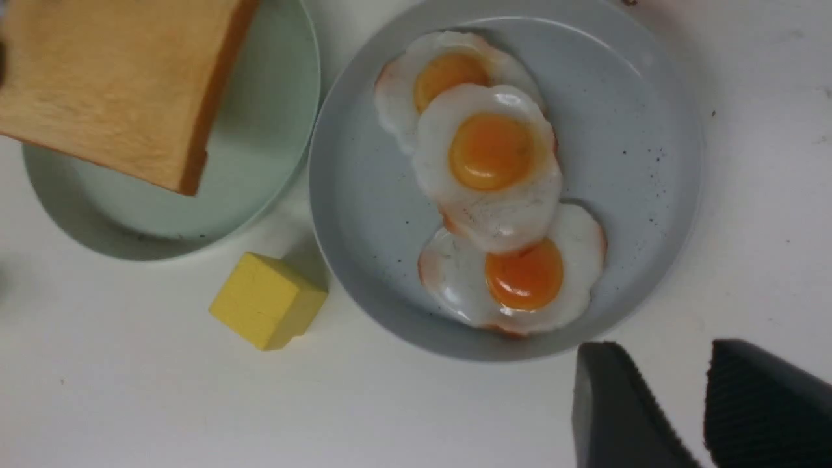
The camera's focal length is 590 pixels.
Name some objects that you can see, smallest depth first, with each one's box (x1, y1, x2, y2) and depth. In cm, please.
fried egg: [419, 204, 606, 337], 27.8 cm
yellow cube: [210, 252, 328, 350], 27.9 cm
fried egg: [411, 84, 563, 254], 28.0 cm
gray plate: [310, 0, 703, 361], 28.9 cm
bread slice: [0, 0, 258, 195], 29.6 cm
fried egg: [374, 31, 544, 155], 30.6 cm
light green plate: [23, 0, 320, 260], 33.4 cm

